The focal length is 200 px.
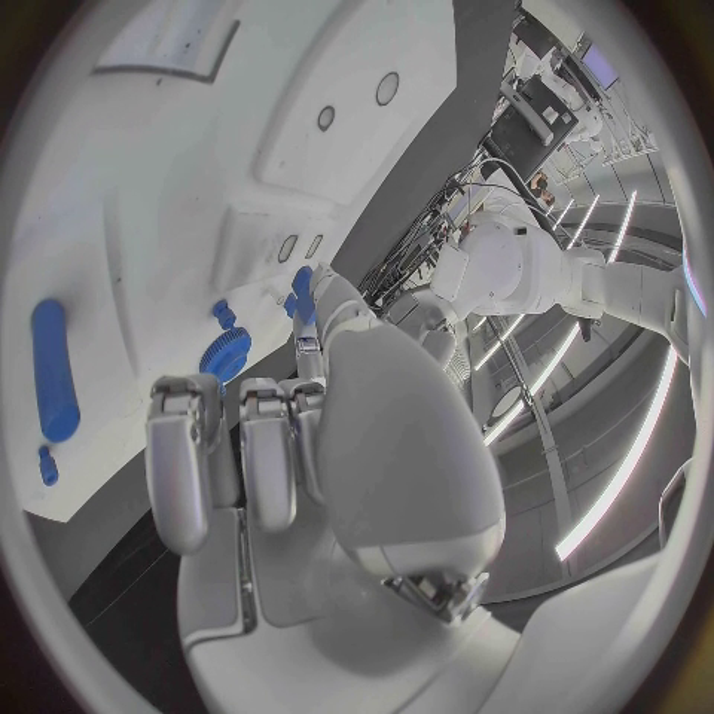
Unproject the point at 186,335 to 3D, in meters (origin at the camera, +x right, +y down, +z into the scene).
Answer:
(-0.125, -0.013, 0.123)

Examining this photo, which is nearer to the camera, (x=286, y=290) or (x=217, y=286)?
(x=217, y=286)

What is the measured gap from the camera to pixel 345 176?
13.3cm

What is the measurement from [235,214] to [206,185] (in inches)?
0.94

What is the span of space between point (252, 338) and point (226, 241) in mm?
142

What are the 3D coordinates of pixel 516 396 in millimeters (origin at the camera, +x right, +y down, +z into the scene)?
(655, 124, 622)

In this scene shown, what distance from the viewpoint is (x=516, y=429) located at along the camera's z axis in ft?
8.875

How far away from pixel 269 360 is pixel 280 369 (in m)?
0.122

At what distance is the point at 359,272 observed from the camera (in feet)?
1.415

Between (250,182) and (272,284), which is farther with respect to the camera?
(272,284)

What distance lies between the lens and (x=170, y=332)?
105mm

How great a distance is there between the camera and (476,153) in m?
0.374

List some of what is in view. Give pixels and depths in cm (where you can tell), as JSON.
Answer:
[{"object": "gear", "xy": [225, 356], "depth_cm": 17.3}, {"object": "peg", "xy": [304, 292]}, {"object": "long blue cylinder", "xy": [54, 390]}]

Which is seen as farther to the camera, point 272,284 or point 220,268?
point 272,284

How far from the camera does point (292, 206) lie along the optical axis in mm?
121

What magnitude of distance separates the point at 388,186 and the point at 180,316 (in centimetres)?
25.7

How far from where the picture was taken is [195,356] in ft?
0.486

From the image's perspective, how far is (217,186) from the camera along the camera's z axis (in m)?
0.073
